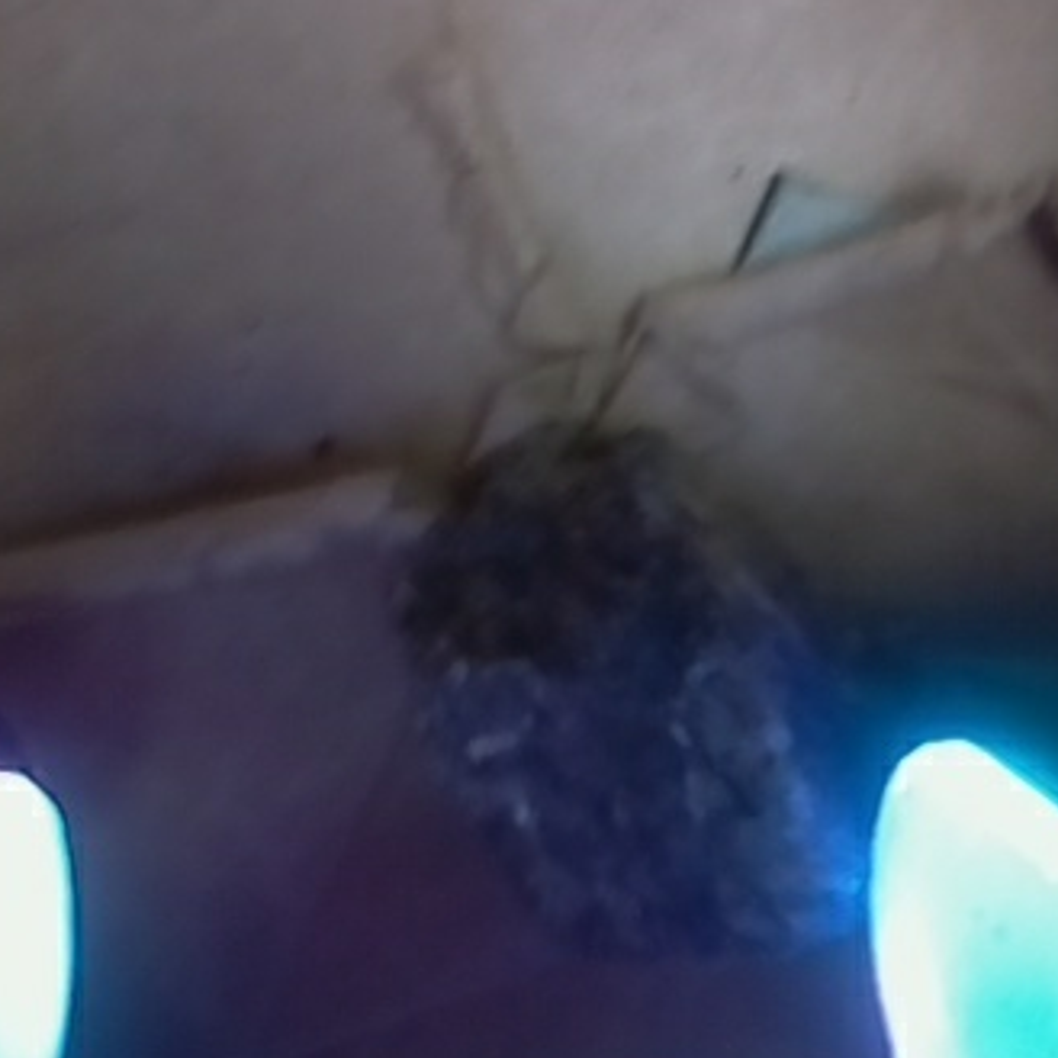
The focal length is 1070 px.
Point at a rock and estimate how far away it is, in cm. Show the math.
Location: (628, 686)
Edge pixels: (466, 487), (785, 942)
Span in pixels = sqrt((785 - 466)**2 + (942 - 487)**2) = 556 px
Physical span ~ 3.9 cm
Depth = focal length * physical span / span in pixels = 1070 * 3.9 / 556 = 7.5 cm
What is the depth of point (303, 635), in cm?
9.2
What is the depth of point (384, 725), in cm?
9.3
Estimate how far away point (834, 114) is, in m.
0.083
